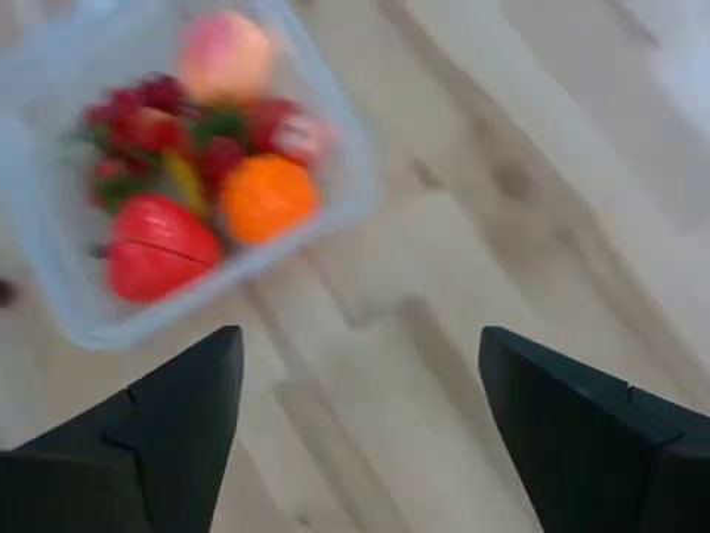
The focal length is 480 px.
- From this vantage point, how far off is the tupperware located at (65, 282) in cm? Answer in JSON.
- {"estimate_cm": 22.8}
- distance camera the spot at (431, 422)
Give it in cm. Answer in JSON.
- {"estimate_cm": 26.4}
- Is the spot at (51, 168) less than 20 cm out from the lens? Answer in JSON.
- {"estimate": false}
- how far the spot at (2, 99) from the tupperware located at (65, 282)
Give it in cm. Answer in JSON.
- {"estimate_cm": 11.0}
